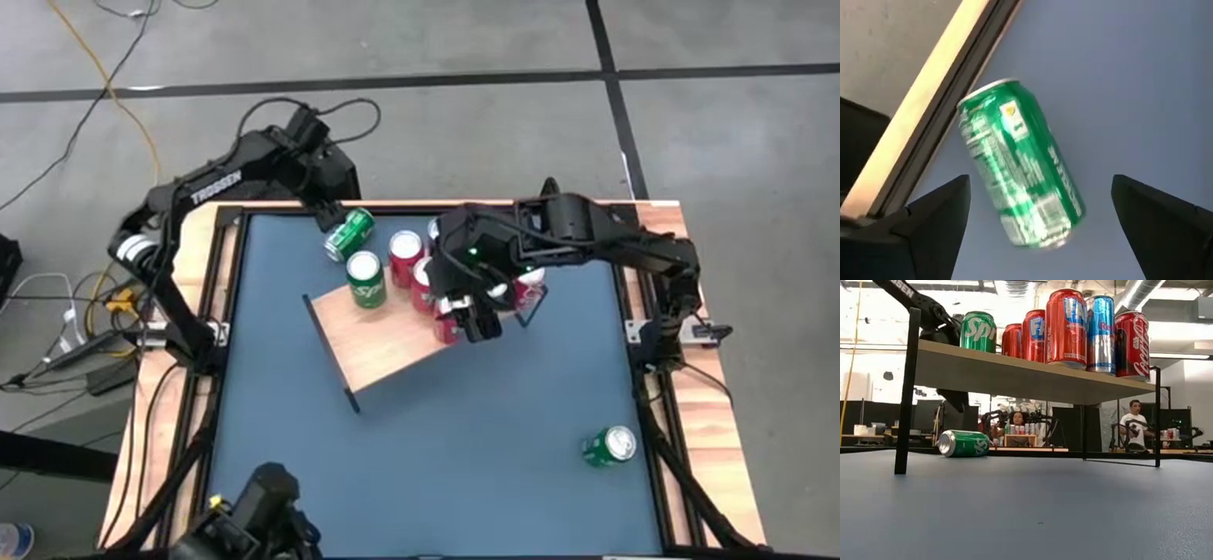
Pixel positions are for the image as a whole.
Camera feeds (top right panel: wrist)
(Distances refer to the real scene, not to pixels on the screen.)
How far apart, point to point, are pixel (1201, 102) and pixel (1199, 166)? Around 6.7 centimetres.
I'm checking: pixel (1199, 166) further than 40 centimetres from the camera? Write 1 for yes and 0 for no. 0
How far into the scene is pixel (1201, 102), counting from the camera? Around 26.6 centimetres.
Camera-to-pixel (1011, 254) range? Around 24.6 centimetres.
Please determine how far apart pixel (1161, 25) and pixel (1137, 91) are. Around 7.5 centimetres.
